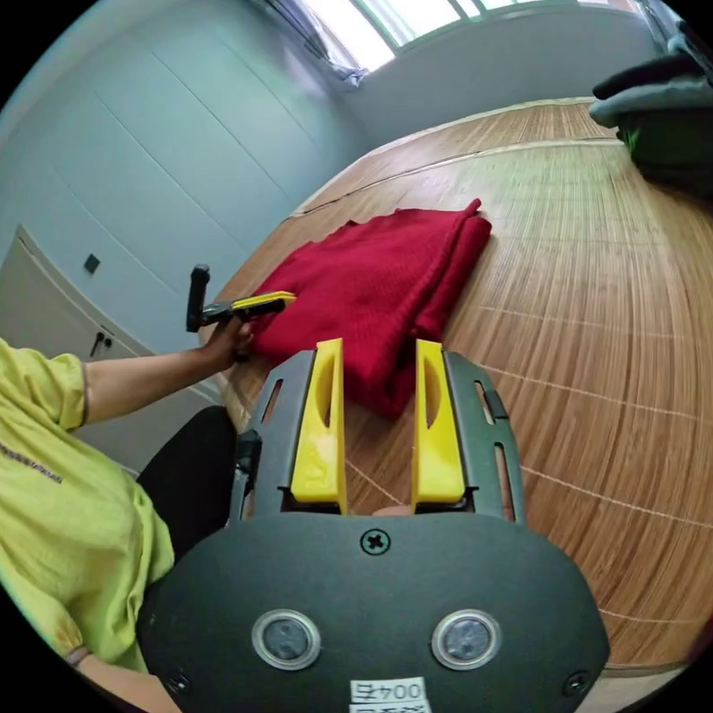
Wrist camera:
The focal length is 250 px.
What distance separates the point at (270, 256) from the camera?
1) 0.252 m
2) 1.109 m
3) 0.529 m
2

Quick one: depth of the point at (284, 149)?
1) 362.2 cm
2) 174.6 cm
2

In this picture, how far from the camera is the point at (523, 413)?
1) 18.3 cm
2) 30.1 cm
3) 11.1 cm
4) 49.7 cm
1

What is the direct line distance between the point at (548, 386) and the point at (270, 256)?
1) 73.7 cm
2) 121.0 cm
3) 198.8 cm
2

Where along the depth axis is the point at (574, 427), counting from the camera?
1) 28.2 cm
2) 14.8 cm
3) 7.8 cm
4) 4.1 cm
2

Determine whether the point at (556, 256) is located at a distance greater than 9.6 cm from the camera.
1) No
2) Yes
2

